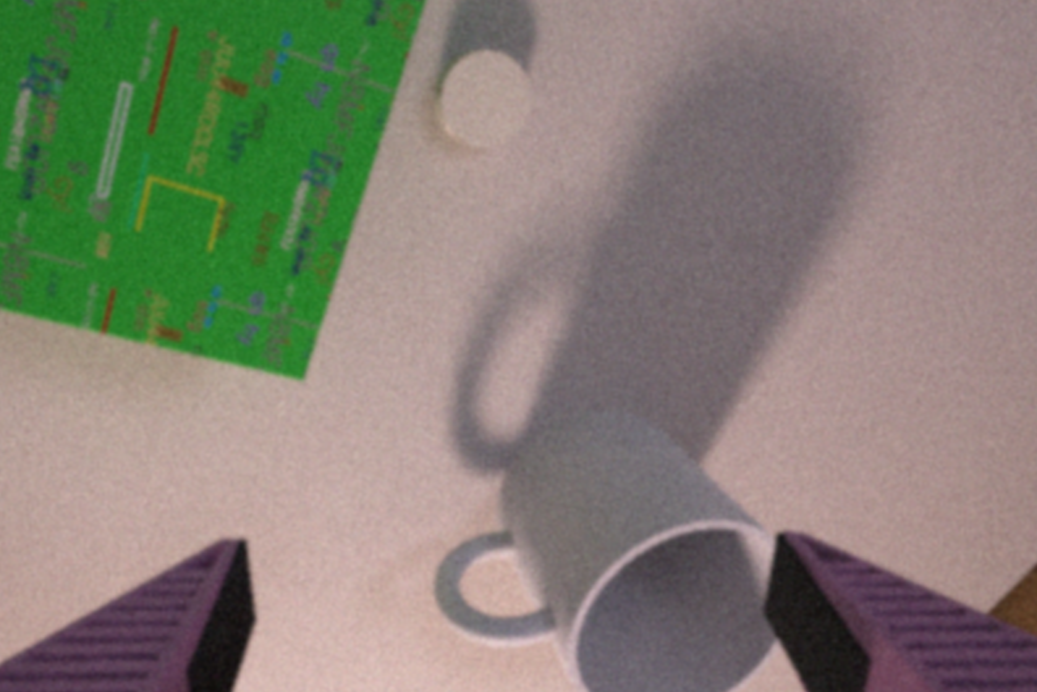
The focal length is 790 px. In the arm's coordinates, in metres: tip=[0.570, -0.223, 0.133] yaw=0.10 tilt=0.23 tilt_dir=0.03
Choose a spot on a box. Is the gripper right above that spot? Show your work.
Box: at (137, 103)
Spot straight below the gripper: (367, 284)
Error right in the image ~ -0.058 m
Error up in the image ~ 0.070 m
Image right, in the arm's axes = (cos(yaw), sin(yaw)) = (cos(0.10), sin(0.10)) = (0.995, 0.100)
Image up, in the arm's axes = (-sin(yaw), cos(yaw)) = (-0.100, 0.995)
Move = error right * image right + error up * image up = -0.058 * (0.995, 0.100) + 0.070 * (-0.100, 0.995) = (-0.065, 0.064) m
Goal = tip + move = (0.570, -0.223) + (-0.065, 0.064) = (0.505, -0.159) m
Distance to move = sqrt((-0.065)**2 + 0.064**2) = 0.091 m
Lined up (within 0.02 m)? 0.091 >= 0.02, so no
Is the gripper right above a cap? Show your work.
Cap: at (483, 98)
Spot straight below the gripper: (367, 284)
Error right in the image ~ 0.040 m
Error up in the image ~ 0.063 m
Image right, in the arm's axes = (cos(yaw), sin(yaw)) = (cos(0.10), sin(0.10)) = (0.995, 0.100)
Image up, in the arm's axes = (-sin(yaw), cos(yaw)) = (-0.100, 0.995)
Move = error right * image right + error up * image up = 0.040 * (0.995, 0.100) + 0.063 * (-0.100, 0.995) = (0.034, 0.067) m
Goal = tip + move = (0.570, -0.223) + (0.034, 0.067) = (0.604, -0.156) m
Distance to move = sqrt(0.034**2 + 0.067**2) = 0.075 m
Lined up (within 0.02 m)? 0.075 >= 0.02, so no
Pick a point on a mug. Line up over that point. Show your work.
Mug: at (658, 604)
Spot straight below the gripper: (367, 284)
Error right in the image ~ 0.113 m
Error up in the image ~ -0.140 m
Image right, in the arm's axes = (cos(yaw), sin(yaw)) = (cos(0.10), sin(0.10)) = (0.995, 0.100)
Image up, in the arm's axes = (-sin(yaw), cos(yaw)) = (-0.100, 0.995)
Move = error right * image right + error up * image up = 0.113 * (0.995, 0.100) + (-0.140) * (-0.100, 0.995) = (0.126, -0.128) m
Goal = tip + move = (0.570, -0.223) + (0.126, -0.128) = (0.696, -0.351) m
Distance to move = sqrt(0.126**2 + (-0.128)**2) = 0.180 m
Lined up already (within 0.02 m)? 0.180 >= 0.02, so no
